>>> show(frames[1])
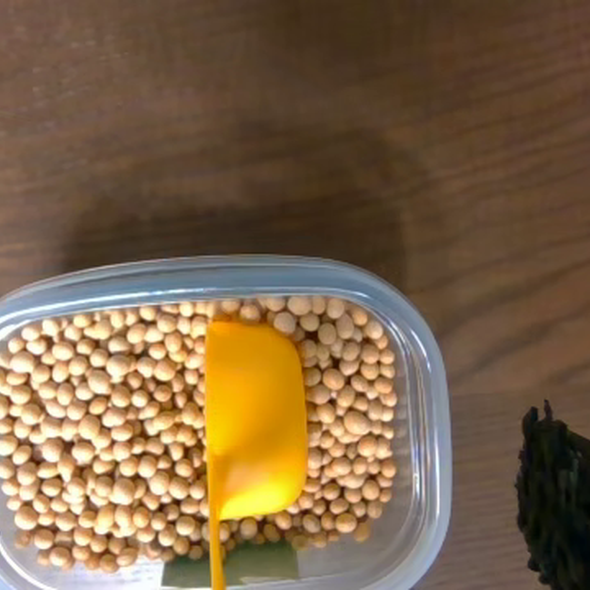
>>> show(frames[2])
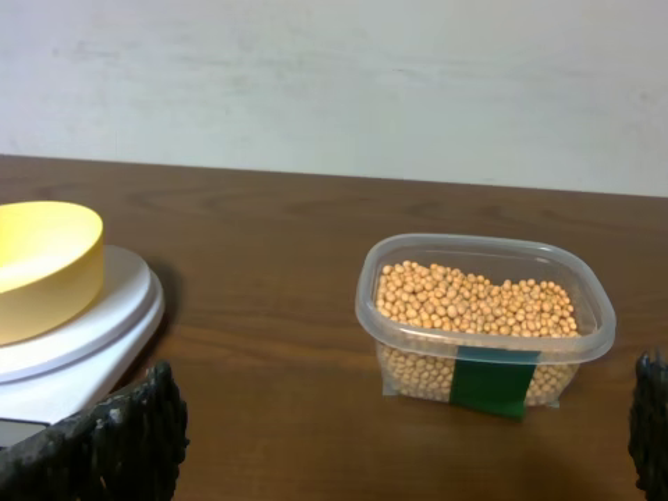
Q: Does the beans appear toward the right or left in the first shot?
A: left
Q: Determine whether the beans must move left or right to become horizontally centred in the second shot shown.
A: left
